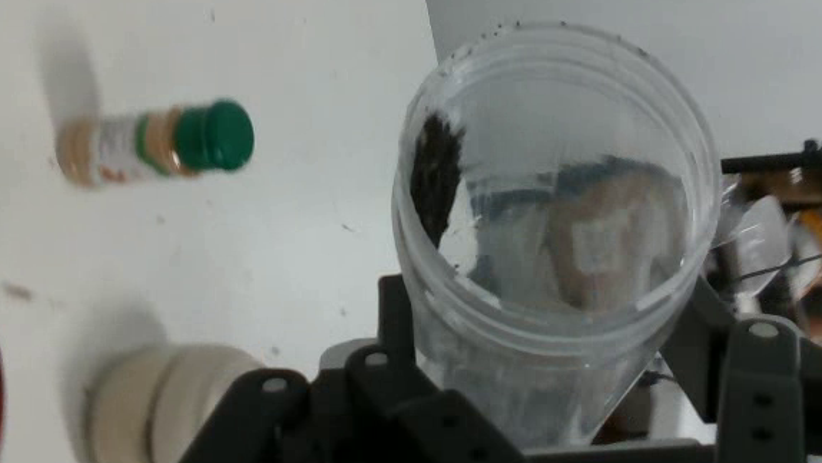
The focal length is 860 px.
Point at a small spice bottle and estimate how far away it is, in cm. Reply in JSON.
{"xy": [189, 141], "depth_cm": 41.8}
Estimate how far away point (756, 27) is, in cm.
107.4
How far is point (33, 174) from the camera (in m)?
0.442
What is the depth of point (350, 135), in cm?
73.5
